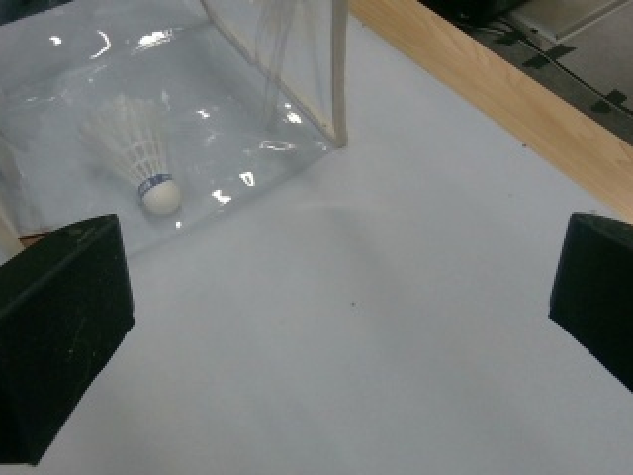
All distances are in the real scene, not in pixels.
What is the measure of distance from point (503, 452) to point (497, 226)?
15.1cm

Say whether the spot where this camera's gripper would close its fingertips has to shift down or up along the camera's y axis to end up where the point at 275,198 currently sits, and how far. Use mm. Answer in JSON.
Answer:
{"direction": "up", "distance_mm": 35}

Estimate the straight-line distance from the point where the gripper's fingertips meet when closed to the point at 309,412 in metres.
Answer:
0.168

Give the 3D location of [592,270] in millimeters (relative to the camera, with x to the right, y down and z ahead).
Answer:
(52, 6, 81)

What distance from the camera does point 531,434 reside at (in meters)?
0.248

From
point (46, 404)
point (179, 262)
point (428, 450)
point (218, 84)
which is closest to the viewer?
point (46, 404)

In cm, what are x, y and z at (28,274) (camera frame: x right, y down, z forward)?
(-4.4, 0.6, 6.5)

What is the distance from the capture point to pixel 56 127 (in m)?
0.353

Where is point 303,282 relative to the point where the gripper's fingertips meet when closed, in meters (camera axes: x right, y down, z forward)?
(-0.016, 0.024, 0.178)

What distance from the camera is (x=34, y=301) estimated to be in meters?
0.060

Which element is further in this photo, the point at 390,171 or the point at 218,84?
the point at 218,84

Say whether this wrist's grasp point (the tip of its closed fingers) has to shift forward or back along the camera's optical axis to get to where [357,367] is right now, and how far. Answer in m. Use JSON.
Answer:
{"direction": "forward", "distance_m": 0.151}

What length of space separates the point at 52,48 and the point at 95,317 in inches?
16.63

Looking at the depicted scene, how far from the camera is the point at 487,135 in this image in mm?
361

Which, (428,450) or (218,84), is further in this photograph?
(218,84)

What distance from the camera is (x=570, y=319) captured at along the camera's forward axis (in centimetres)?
8.7

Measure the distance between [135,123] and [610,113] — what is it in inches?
57.03

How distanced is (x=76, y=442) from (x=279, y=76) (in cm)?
31.7

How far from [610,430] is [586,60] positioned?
1564 millimetres

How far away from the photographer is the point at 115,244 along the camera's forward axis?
81 millimetres

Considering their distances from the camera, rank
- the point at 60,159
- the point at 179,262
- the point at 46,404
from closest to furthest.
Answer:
the point at 46,404 → the point at 179,262 → the point at 60,159

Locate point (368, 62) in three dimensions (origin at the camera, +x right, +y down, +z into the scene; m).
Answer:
(0.049, -0.164, 0.403)

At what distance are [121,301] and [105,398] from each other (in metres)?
0.203

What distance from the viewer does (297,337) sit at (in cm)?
27.1

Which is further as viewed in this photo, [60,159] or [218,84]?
[218,84]

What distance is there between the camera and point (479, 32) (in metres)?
1.500

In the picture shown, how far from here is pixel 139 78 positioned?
0.383 meters
